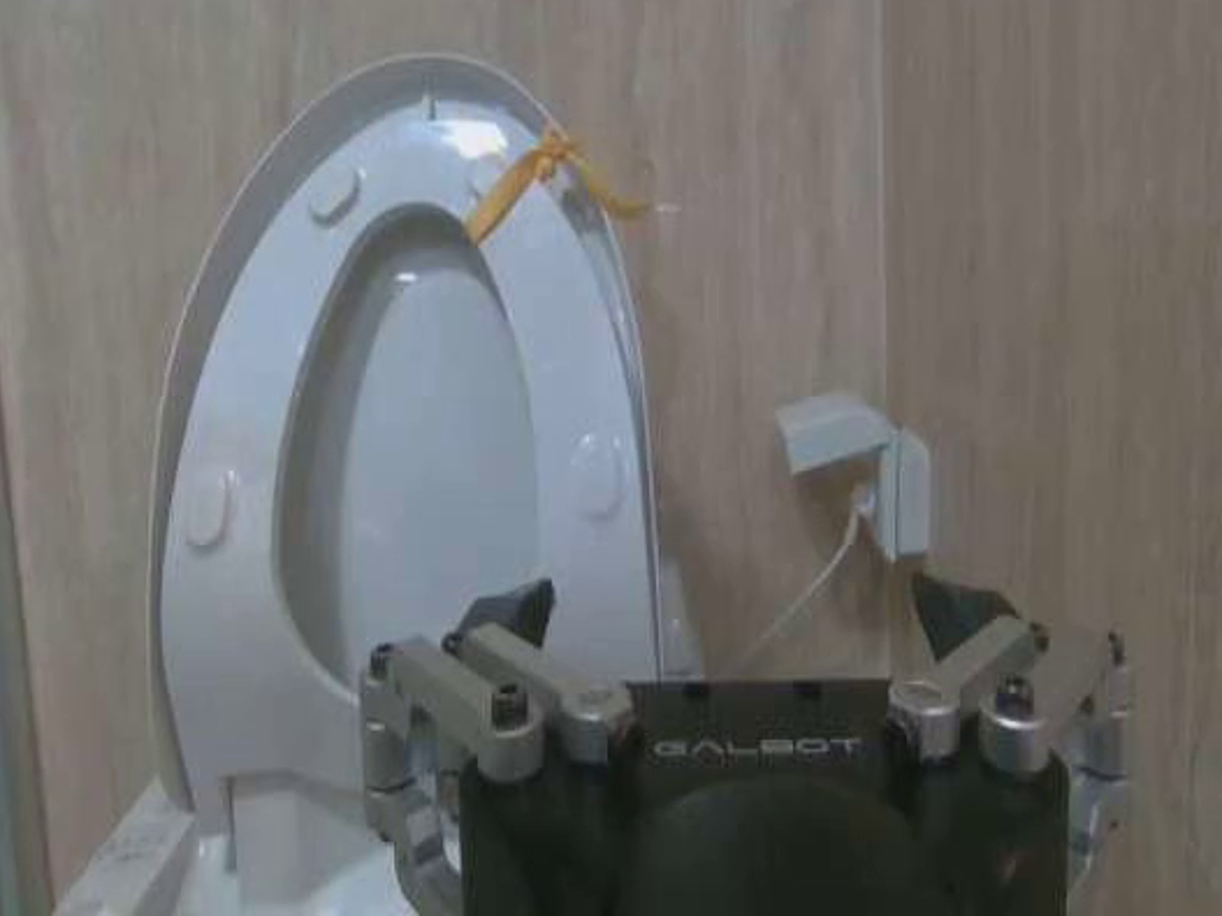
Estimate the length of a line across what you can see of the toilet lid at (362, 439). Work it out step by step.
Physical size ≈ 35.9 cm
Edge pixels: (158, 453), (644, 421)
Size in pixels = √((644 - 158)² + (453 - 421)²) = 487 px
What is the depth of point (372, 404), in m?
0.622
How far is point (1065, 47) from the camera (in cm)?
52.6
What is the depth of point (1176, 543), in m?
0.425
